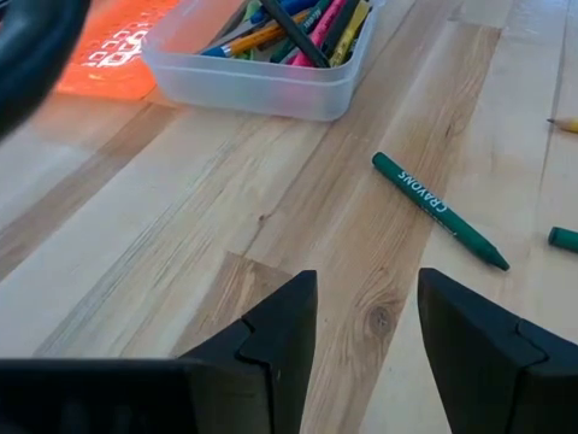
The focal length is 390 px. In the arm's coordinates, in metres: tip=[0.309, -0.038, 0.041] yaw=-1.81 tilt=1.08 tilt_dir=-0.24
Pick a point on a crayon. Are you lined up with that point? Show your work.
Crayon: pixel (440, 210)
Going straight down, the gripper lands at: (362, 361)
Offset right in the image ≈ 0.041 m
Offset up in the image ≈ 0.070 m
Image right, in the arm's axes = (cos(yaw), sin(yaw)) = (cos(-1.81), sin(-1.81)) = (-0.237, -0.972)
Image up, in the arm's axes = (-sin(yaw), cos(yaw)) = (0.972, -0.237)
Move = offset right × image right + offset up × image up = 0.041 × (-0.237, -0.972) + 0.070 × (0.972, -0.237) = (0.058, -0.056) m
New position = tip + move = (0.309, -0.038) + (0.058, -0.056) = (0.367, -0.094) m
Distance to move = √(0.058² + (-0.056)²) = 0.081 m
Lined up (within 0.02 m)? 0.081 ≥ 0.02, so no
